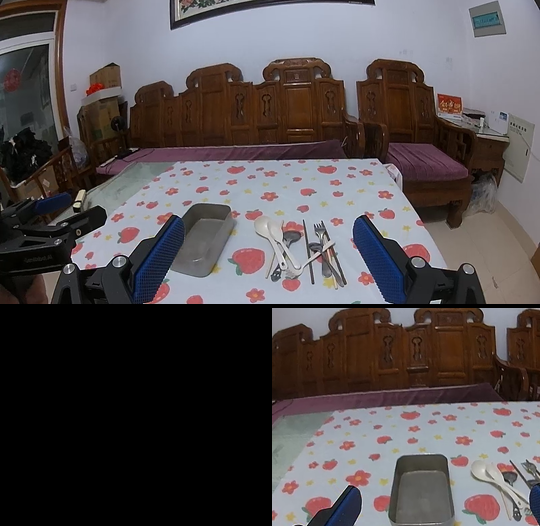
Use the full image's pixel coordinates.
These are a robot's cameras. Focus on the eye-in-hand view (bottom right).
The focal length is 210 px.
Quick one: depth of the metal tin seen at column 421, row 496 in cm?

Roughly 45 centimeters

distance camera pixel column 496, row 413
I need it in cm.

Roughly 80 centimeters

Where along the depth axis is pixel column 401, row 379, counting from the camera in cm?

Roughly 155 centimeters

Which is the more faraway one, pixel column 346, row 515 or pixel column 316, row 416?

Pixel column 316, row 416

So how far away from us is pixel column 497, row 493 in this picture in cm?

Roughly 42 centimeters

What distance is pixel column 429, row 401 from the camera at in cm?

Roughly 130 centimeters

